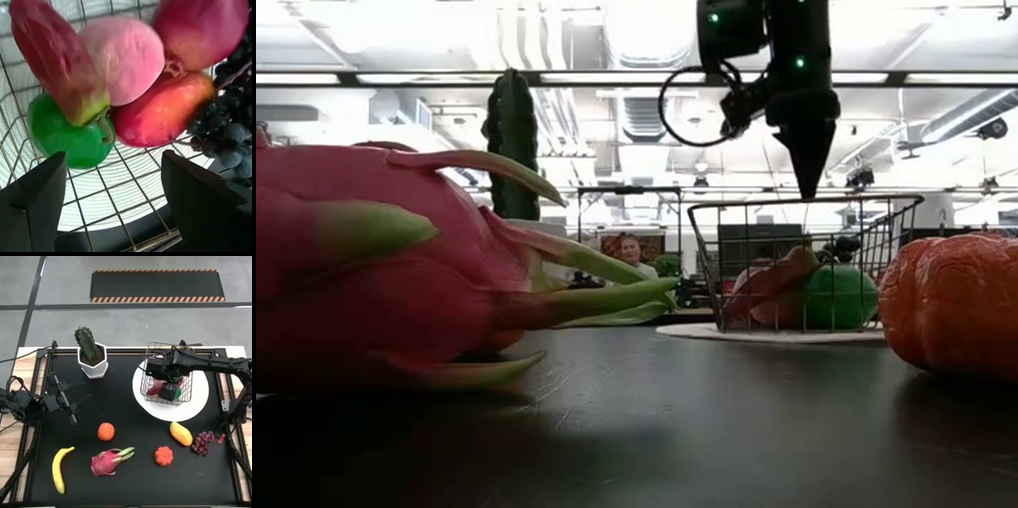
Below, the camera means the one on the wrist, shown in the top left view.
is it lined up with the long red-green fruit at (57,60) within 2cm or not No
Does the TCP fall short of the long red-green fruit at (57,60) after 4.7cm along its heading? Yes
